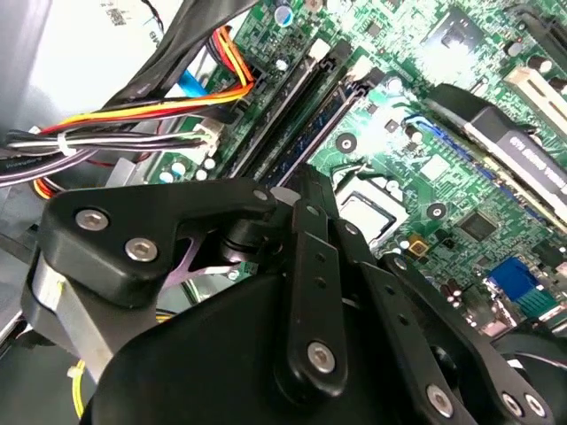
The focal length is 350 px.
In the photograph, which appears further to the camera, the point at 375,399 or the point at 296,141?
the point at 296,141

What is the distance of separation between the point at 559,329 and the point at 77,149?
0.279 m

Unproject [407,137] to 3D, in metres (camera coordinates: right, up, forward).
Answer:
(0.070, 0.040, 0.195)

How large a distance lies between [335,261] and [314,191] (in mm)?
54

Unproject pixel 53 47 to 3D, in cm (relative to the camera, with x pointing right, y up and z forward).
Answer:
(-12.6, 8.9, 19.1)

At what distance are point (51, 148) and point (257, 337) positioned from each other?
122 mm

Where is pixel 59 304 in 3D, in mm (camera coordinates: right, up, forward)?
(-49, -21, 76)

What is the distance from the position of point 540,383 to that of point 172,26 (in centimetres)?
24.0

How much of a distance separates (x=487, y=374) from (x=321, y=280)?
47 mm

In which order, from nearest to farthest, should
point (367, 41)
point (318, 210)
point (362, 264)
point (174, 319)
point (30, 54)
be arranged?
point (174, 319) → point (362, 264) → point (318, 210) → point (367, 41) → point (30, 54)

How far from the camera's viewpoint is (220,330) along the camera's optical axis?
6.9cm

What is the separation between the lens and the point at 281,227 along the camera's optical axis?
0.118 m

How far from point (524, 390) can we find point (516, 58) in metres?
0.159

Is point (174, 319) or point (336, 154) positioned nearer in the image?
point (174, 319)

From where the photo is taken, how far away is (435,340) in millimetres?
102

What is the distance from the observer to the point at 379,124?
192mm

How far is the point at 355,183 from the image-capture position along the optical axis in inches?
8.07

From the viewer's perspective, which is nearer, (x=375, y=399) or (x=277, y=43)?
(x=375, y=399)

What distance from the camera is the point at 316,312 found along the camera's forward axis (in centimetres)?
7.5

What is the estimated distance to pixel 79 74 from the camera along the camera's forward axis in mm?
197

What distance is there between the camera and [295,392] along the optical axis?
0.200ft

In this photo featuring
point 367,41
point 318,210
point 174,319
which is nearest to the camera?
point 174,319

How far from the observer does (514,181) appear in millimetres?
130
